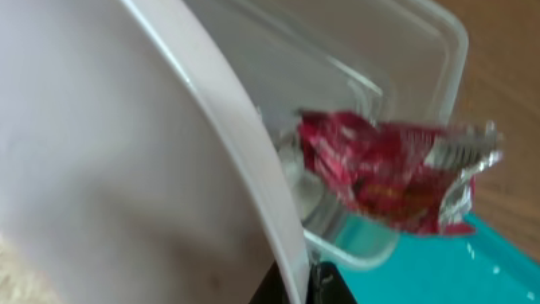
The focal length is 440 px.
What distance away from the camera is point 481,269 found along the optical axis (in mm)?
342

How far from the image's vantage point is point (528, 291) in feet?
1.129

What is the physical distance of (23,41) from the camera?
0.389 feet

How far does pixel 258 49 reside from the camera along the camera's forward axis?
1.187ft

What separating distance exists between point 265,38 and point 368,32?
88 millimetres

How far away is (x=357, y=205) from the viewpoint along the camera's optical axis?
9.12 inches

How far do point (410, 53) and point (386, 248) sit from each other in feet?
0.539

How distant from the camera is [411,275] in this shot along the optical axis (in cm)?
32.8

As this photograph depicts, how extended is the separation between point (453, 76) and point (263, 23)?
6.71 inches

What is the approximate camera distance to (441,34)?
283 millimetres

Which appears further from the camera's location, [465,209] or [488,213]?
[488,213]

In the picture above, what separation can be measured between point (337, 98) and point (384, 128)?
4.51 inches

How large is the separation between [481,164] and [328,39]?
0.206 m

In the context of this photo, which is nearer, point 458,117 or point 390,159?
point 390,159

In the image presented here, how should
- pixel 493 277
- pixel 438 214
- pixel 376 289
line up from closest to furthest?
pixel 438 214 → pixel 376 289 → pixel 493 277

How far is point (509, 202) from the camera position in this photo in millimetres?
372

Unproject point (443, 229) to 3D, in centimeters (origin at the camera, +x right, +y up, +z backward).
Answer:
(7.5, -3.3, -18.3)

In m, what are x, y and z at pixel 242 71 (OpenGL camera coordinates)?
(-0.021, 0.065, -0.352)

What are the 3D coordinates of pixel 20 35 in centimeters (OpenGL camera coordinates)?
(-6.5, 3.1, -11.8)

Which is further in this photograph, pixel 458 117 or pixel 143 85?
pixel 458 117

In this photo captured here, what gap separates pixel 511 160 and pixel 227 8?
290mm

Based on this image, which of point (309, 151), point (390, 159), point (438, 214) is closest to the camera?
point (438, 214)

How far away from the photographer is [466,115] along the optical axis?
0.392 m
